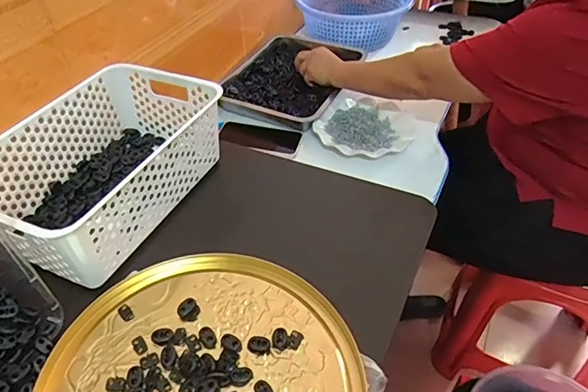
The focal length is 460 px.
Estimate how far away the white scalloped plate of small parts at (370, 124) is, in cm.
85.3
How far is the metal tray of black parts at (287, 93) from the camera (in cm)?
97.6
